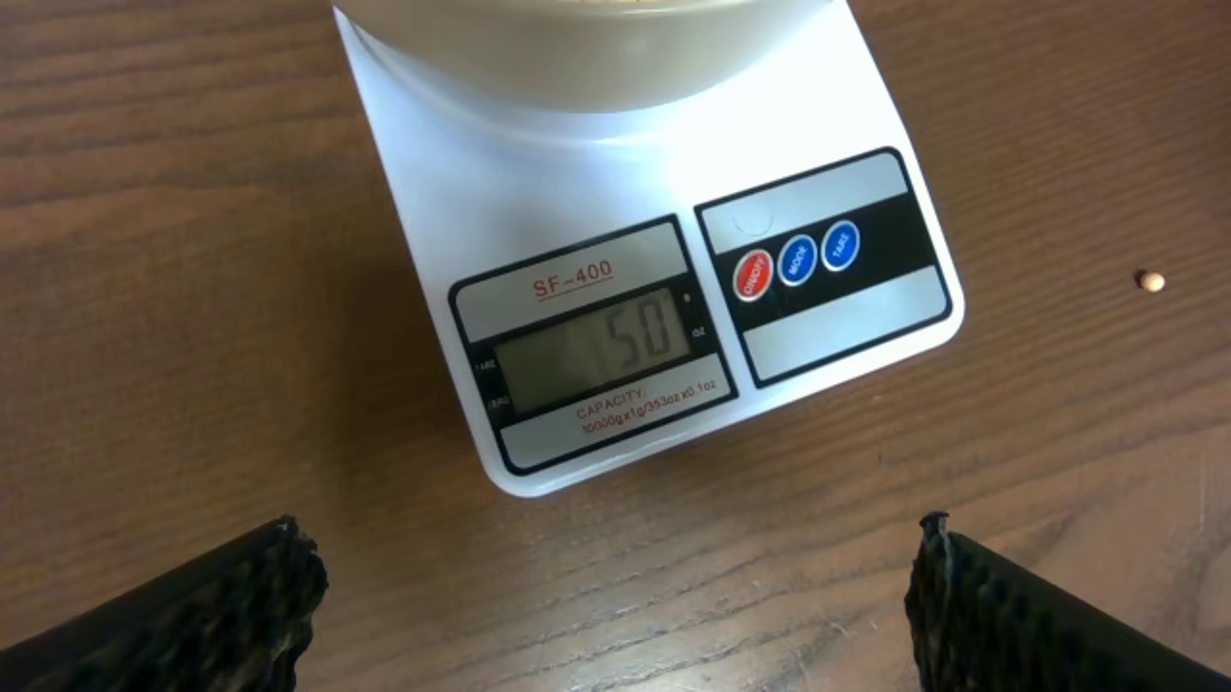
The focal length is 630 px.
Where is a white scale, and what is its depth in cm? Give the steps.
Location: (681, 252)
Opposite edges: (414, 262), (889, 98)
Size in the image = √((889 − 414)² + (262 − 98)²) = 503 px
True size ≈ 14.7 cm
Distance = focal length × true size / size in the image = 630 × 14.7 / 503 = 18.4 cm
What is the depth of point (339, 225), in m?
0.19
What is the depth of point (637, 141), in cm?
17.5
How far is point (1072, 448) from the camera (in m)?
0.20
